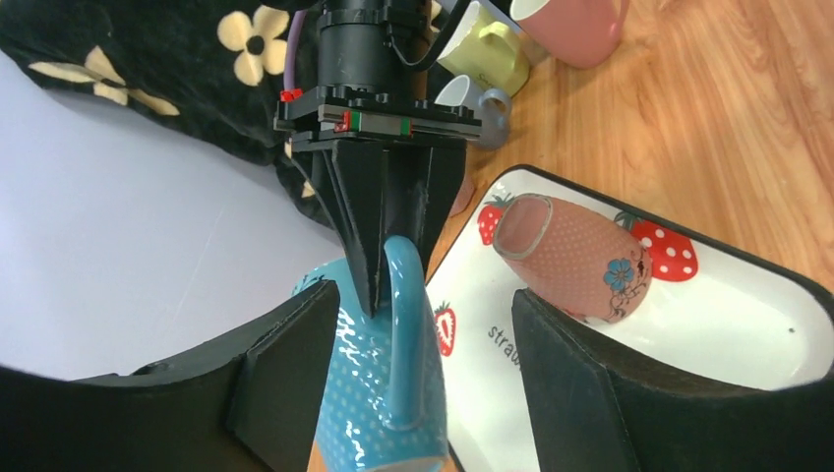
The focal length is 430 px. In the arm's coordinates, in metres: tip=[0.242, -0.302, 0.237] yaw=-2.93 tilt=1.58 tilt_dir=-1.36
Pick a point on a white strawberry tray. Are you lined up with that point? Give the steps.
White strawberry tray: at (731, 319)
Spot straight below the gripper: (719, 420)
Error right in the image ≈ 0.030 m
Error up in the image ≈ 0.054 m
Image right, in the arm's axes = (cos(yaw), sin(yaw)) = (cos(-2.93), sin(-2.93)) = (-0.978, -0.210)
Image up, in the arm's axes = (-sin(yaw), cos(yaw)) = (0.210, -0.978)
Move = error right × image right + error up × image up = 0.030 × (-0.978, -0.210) + 0.054 × (0.210, -0.978) = (-0.018, -0.059) m
New position = tip + move = (0.242, -0.302) + (-0.018, -0.059) = (0.224, -0.361) m
Length of the move = √((-0.018)² + (-0.059)²) = 0.062 m
Lined up (within 0.02 m)? 0.062 ≥ 0.02, so no
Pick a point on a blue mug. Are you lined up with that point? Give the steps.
Blue mug: at (381, 430)
Spot straight below the gripper: (719, 420)
Error right in the image ≈ -0.058 m
Error up in the image ≈ -0.029 m
Image right, in the arm's axes = (cos(yaw), sin(yaw)) = (cos(-2.93), sin(-2.93)) = (-0.978, -0.210)
Image up, in the arm's axes = (-sin(yaw), cos(yaw)) = (0.210, -0.978)
Move = error right × image right + error up × image up = -0.058 × (-0.978, -0.210) + (-0.029) × (0.210, -0.978) = (0.051, 0.041) m
New position = tip + move = (0.242, -0.302) + (0.051, 0.041) = (0.293, -0.261) m
Length of the move = √(0.051² + 0.041²) = 0.065 m
Lined up (within 0.02 m)? 0.065 ≥ 0.02, so no
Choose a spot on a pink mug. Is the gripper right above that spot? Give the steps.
Pink mug: at (574, 27)
Spot straight below the gripper: (719, 420)
Error right in the image ≈ 0.040 m (as if seen from straight overhead; perspective puts the point's pixel left of the landing spot)
Error up in the image ≈ 0.359 m
Image right, in the arm's axes = (cos(yaw), sin(yaw)) = (cos(-2.93), sin(-2.93)) = (-0.978, -0.210)
Image up, in the arm's axes = (-sin(yaw), cos(yaw)) = (0.210, -0.978)
Move = error right × image right + error up × image up = 0.040 × (-0.978, -0.210) + 0.359 × (0.210, -0.978) = (0.036, -0.360) m
New position = tip + move = (0.242, -0.302) + (0.036, -0.360) = (0.278, -0.662) m
Length of the move = √(0.036² + (-0.360)²) = 0.362 m
Lined up (within 0.02 m)? 0.362 ≥ 0.02, so no
